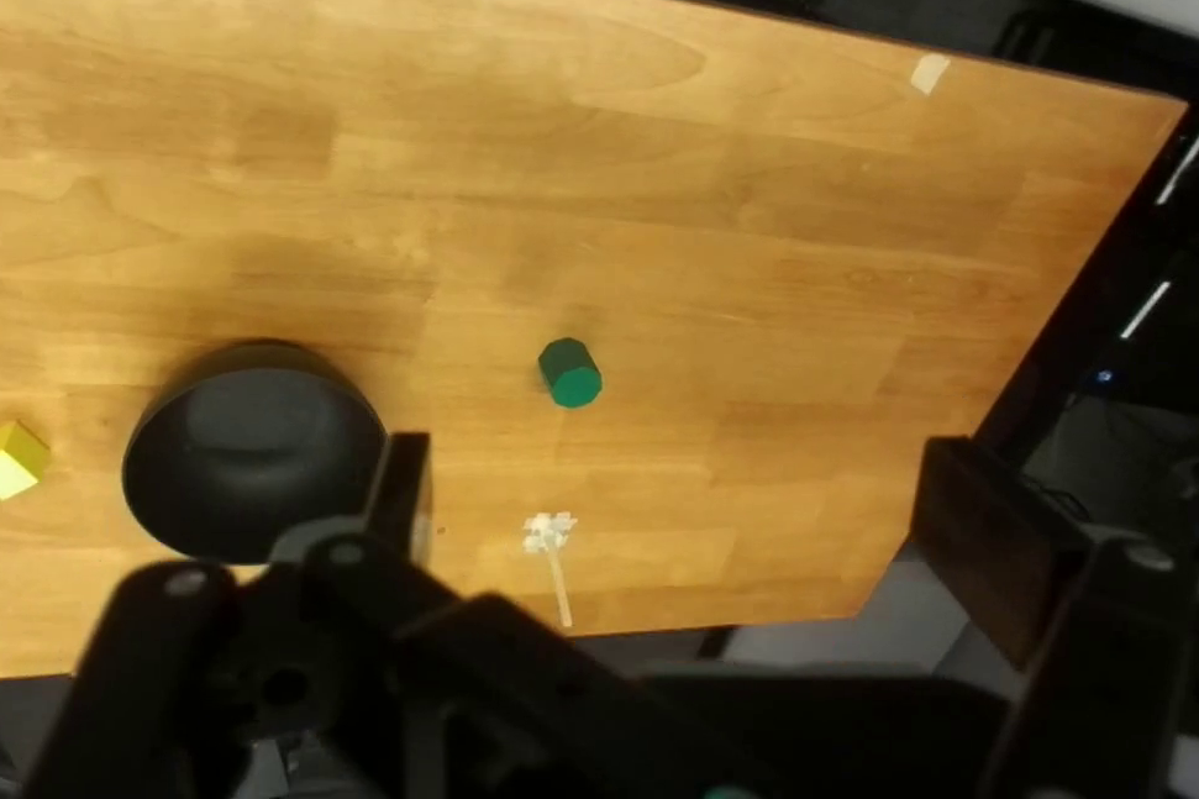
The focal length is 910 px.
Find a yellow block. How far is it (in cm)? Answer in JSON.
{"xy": [10, 457], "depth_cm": 58.5}
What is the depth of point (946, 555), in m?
0.149
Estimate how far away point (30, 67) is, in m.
0.481
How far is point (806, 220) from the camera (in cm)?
66.5
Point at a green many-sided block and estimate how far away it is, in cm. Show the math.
Location: (571, 371)
Edge pixels: (556, 339), (584, 404)
Size in the image = √((584 − 556)² + (404 − 339)²) = 71 px
Physical size ≈ 5.2 cm
Distance = focal length × physical size / size in the image = 910 × 5.2 / 71 = 66.6 cm
